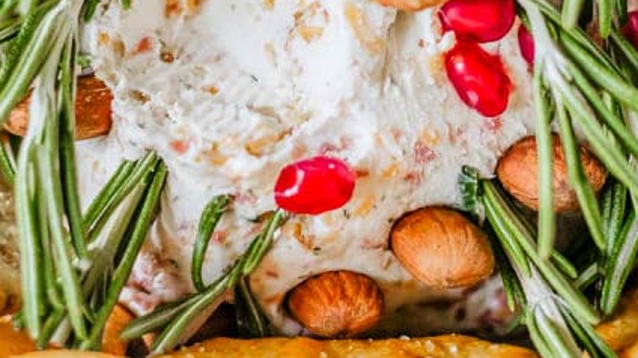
Query: How far back from the lens is the whole almond located at x=85, y=110 in centimetres? Answer in a sentence.
Result: In camera coordinates, the whole almond located at x=85, y=110 has a depth of 28.0 cm.
